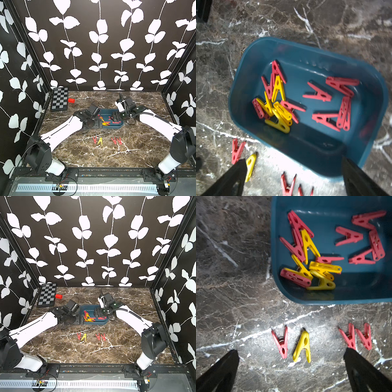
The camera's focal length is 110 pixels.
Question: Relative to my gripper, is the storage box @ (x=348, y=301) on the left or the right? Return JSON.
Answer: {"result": "right"}

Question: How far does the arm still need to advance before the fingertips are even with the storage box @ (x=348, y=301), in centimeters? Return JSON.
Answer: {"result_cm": 8}

